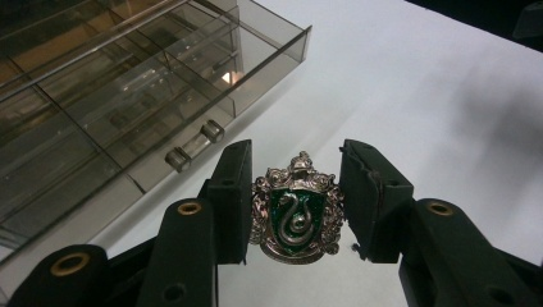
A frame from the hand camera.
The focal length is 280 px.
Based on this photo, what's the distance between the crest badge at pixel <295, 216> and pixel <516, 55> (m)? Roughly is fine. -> 0.40 m
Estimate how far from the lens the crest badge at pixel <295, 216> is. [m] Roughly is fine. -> 0.08 m
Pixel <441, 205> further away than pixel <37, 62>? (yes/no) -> No
